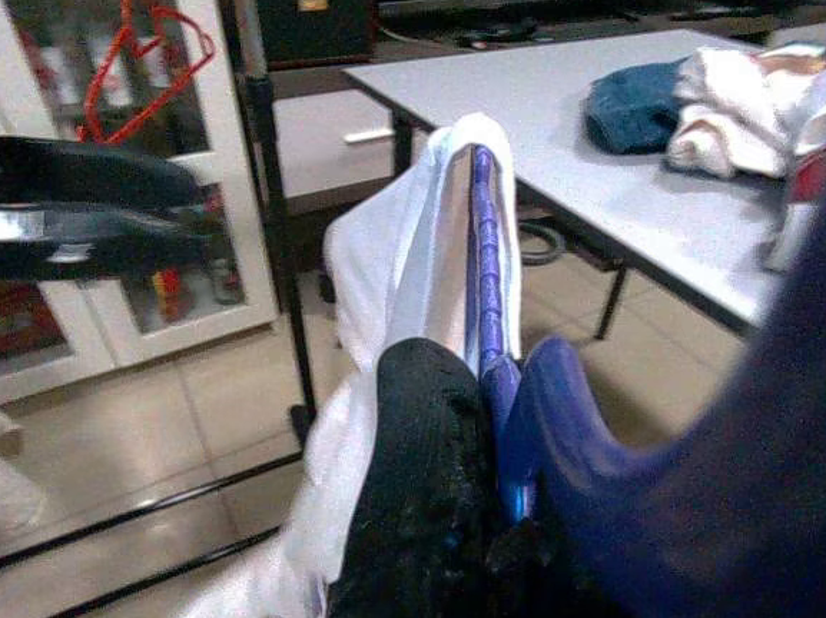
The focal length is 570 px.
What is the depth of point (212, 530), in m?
1.046
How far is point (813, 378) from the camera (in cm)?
5.9
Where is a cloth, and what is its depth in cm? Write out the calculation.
Position in the image: (630, 105)
Edge pixels: (584, 114), (678, 105)
Apparent size = √((678 − 584)² + (114 − 105)²) = 94 px
Actual size ≈ 9.1 cm
Distance from the camera = focal length × actual size / apparent size = 570 × 9.1 / 94 = 55.2 cm
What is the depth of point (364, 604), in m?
0.063
